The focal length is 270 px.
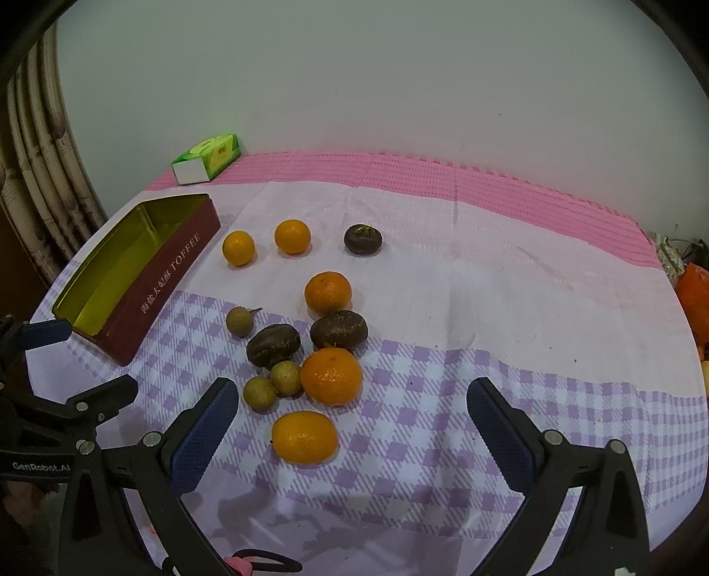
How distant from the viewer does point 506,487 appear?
0.422ft

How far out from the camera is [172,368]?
19.9 centimetres

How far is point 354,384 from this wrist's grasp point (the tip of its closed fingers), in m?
0.039

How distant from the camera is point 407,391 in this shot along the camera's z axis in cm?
18.5

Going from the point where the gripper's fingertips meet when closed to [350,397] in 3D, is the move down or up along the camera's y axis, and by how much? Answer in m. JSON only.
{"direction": "down", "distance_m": 0.024}

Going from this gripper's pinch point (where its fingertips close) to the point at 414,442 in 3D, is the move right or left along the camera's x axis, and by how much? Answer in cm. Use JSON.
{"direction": "right", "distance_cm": 3.9}

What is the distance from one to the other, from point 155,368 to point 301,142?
0.481 meters

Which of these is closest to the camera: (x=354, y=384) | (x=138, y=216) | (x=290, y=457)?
(x=290, y=457)

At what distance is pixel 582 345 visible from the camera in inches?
7.69

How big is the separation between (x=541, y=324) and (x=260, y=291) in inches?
10.71

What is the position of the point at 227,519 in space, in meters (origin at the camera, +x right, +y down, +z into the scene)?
(-0.084, 0.147, 0.124)

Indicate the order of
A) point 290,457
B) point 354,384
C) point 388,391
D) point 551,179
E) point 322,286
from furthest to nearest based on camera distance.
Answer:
point 551,179
point 322,286
point 388,391
point 354,384
point 290,457

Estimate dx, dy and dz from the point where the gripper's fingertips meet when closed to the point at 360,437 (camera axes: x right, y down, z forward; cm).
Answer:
(0.4, 5.4, 3.7)

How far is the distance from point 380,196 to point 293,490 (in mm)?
351

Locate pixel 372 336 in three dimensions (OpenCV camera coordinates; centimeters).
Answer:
(1.5, 2.8, 21.7)

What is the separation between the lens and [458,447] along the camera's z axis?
15.1cm

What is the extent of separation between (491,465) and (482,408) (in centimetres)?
9.5

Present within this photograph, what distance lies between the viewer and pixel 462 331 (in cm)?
21.5

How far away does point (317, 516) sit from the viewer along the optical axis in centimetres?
13.1

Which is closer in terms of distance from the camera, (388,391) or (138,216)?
(388,391)

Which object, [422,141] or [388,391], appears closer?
[388,391]

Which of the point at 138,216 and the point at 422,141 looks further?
the point at 422,141

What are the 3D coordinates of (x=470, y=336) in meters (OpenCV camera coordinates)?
(0.096, 0.029, 0.208)

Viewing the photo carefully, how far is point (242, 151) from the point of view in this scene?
516mm

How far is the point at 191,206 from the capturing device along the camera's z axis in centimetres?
32.0

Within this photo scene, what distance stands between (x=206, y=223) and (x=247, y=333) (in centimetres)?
18.1

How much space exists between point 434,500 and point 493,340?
0.136 metres
